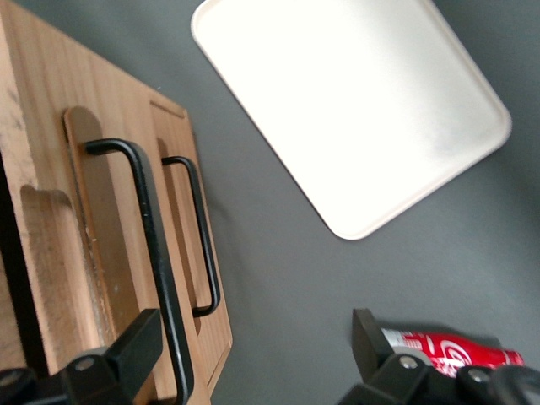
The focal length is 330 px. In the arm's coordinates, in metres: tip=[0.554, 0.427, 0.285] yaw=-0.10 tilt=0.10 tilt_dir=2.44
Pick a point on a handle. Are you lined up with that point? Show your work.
Handle: at (147, 196)
Spot straight below the gripper: (287, 224)
Offset right in the picture ≈ -0.078 m
Offset up in the picture ≈ 0.055 m
Picture right, in the arm's axes = (cos(yaw), sin(yaw)) = (cos(-0.10), sin(-0.10)) = (0.995, -0.100)
Picture up, in the arm's axes = (-sin(yaw), cos(yaw)) = (0.100, 0.995)
Move = offset right × picture right + offset up × picture up = -0.078 × (0.995, -0.100) + 0.055 × (0.100, 0.995) = (-0.072, 0.063) m
New position = tip + move = (0.554, 0.427) + (-0.072, 0.063) = (0.482, 0.490) m
Length of the move = √((-0.072)² + 0.063²) = 0.096 m
Lined up (within 0.02 m)? 0.096 ≥ 0.02, so no
